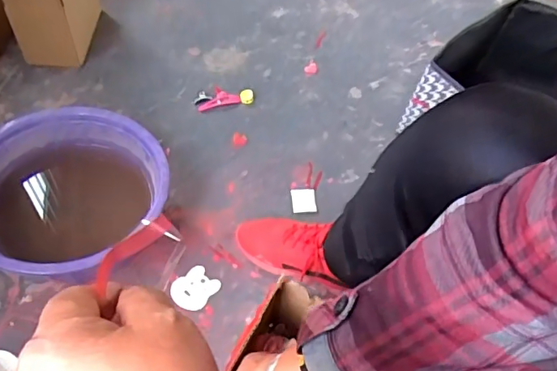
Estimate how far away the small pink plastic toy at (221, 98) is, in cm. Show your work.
Edges: (194, 102), (254, 93)
True span: about 11.9 cm
Span in the image = sqrt((254 - 194)^2 + (102 - 93)^2) = 61 px
Focal length: about 500 px
Distance from the camera = focal length * true span / span in the image = 500 * 11.9 / 61 = 97.5 cm
